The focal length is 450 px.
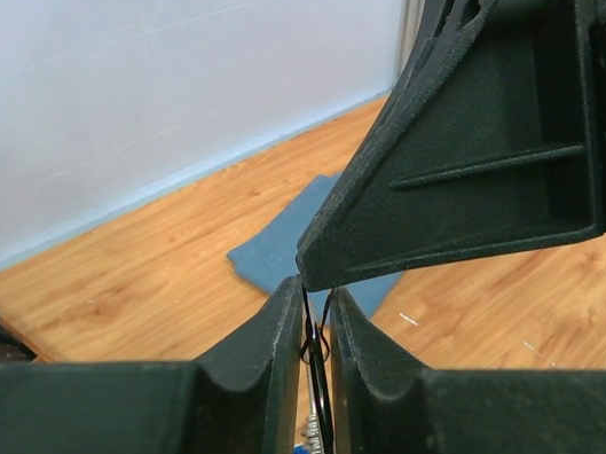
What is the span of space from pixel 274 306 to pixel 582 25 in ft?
0.329

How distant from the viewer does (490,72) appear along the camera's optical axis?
116 mm

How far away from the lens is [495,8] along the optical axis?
0.107 metres

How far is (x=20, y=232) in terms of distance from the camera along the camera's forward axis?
65.4 cm

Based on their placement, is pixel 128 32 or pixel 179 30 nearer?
pixel 128 32

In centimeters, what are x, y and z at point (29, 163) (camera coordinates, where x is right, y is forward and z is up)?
(-36.9, 61.0, 8.5)

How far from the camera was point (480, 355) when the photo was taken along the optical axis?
51.3 centimetres

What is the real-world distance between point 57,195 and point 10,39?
0.217 m

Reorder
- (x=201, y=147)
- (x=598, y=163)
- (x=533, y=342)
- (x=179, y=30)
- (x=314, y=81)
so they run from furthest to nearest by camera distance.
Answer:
1. (x=314, y=81)
2. (x=201, y=147)
3. (x=179, y=30)
4. (x=533, y=342)
5. (x=598, y=163)

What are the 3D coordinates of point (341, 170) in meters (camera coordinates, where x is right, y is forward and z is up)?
(0.067, 0.765, 0.096)

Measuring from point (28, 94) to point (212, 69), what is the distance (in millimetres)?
254

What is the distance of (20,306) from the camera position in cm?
58.7

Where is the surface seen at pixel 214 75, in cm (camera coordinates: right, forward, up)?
(-13.7, 70.4, 23.6)

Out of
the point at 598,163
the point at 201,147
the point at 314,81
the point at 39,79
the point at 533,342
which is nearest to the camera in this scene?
the point at 598,163

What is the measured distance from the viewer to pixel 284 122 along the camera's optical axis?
84.4 centimetres

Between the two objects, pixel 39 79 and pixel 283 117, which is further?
pixel 283 117

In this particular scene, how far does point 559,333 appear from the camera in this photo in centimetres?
53.0

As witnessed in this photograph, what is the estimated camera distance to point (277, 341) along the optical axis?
3.61 inches

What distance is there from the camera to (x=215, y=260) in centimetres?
63.1

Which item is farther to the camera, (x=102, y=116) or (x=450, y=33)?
(x=102, y=116)

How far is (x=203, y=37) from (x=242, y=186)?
9.06 inches

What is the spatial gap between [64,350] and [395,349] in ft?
1.835

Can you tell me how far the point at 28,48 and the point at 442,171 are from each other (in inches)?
23.14
